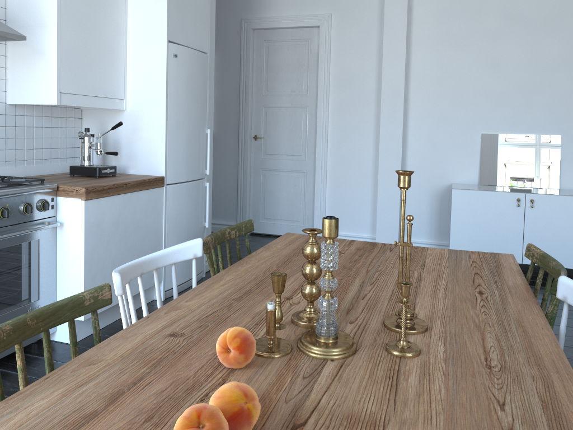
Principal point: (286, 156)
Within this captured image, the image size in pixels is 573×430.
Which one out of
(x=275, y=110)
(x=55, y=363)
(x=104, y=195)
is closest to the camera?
(x=55, y=363)

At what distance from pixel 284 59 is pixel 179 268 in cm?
281

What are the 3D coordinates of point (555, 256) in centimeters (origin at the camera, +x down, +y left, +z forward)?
(85, -228, 418)

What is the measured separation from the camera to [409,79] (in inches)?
199

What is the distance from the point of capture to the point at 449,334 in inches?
49.0

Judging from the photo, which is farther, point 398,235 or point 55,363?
point 398,235

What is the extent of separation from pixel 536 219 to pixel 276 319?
12.0ft

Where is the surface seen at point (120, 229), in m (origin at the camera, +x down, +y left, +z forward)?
(0.44, 1.00, 2.98)

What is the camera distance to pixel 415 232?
509 centimetres

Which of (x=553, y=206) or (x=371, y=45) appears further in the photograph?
(x=371, y=45)

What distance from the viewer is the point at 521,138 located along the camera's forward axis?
4730mm

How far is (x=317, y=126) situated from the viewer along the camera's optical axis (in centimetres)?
535

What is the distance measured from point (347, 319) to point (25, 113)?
266cm

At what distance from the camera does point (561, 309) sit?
351 cm

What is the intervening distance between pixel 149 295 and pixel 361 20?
3.44m

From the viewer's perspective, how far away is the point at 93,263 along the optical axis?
2768 millimetres

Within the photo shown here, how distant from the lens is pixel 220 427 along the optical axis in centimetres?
72

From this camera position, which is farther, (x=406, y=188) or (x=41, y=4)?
(x=41, y=4)

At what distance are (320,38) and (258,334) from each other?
175 inches

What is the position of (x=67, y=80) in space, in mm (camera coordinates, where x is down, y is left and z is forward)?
(-453, 1308, 2943)

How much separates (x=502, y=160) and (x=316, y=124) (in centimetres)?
189

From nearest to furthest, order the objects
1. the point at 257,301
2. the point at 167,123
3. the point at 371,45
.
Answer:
1. the point at 257,301
2. the point at 167,123
3. the point at 371,45

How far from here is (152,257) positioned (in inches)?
61.0
